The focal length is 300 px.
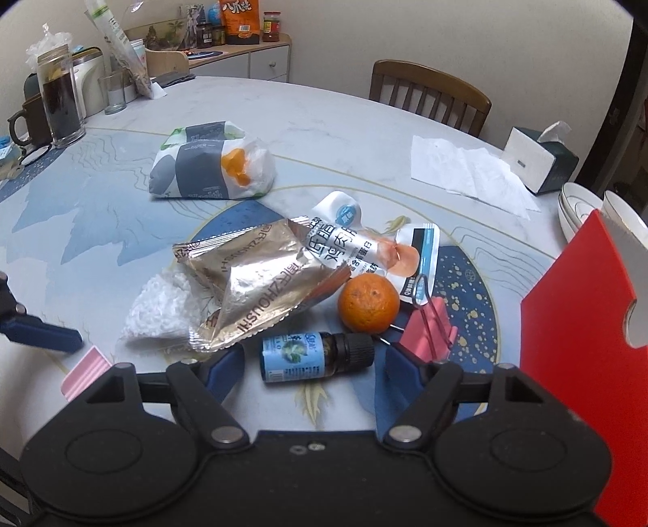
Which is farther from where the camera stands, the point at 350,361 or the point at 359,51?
the point at 359,51

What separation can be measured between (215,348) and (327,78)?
4.030 feet

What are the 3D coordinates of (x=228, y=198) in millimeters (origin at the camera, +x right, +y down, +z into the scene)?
(-80, -70, 258)

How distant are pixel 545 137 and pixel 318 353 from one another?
44.6 centimetres

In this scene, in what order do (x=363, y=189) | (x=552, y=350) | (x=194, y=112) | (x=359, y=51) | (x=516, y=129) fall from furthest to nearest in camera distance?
(x=359, y=51) > (x=194, y=112) > (x=516, y=129) > (x=363, y=189) > (x=552, y=350)

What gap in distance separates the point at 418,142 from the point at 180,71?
618mm

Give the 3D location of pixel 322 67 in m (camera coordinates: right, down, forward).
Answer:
(0.021, -0.842, 1.003)

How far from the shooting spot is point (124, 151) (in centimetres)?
31.7

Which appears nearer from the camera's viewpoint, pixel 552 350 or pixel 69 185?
pixel 552 350

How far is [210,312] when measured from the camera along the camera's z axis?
155mm

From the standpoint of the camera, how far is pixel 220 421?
0.061 metres

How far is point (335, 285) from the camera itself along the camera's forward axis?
0.552ft

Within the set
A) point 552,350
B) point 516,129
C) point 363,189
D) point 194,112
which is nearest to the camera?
point 552,350

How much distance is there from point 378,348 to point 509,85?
1.157 m

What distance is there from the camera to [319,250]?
220 millimetres

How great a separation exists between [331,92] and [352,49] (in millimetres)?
656

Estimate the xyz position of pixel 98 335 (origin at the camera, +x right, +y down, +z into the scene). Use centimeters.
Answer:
(-14.6, 3.9, 16.0)

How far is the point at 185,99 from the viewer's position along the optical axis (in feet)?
1.490

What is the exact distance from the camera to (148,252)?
0.211 metres

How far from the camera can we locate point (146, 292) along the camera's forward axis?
160 millimetres

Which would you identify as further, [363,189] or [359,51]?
[359,51]

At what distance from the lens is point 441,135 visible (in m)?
0.429

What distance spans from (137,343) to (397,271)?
0.181 metres
